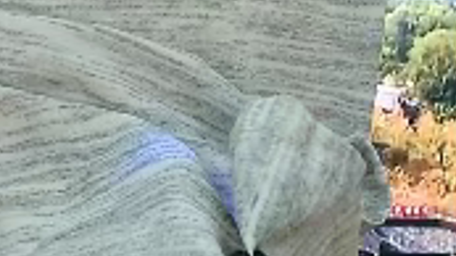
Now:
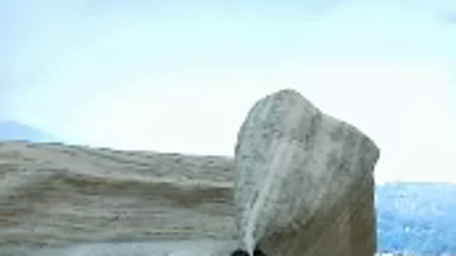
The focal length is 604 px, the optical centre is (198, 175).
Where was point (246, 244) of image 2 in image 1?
moved
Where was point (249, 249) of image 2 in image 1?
moved
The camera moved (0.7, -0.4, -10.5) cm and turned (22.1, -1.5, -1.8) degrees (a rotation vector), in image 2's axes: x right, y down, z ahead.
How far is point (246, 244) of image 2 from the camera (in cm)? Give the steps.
Same point in image 1: it moved, so can't triangulate
Estimated depth ≈ 16.7 cm
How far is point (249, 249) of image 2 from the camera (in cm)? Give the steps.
Same point in image 1: it moved, so can't triangulate
Estimated depth ≈ 16.4 cm
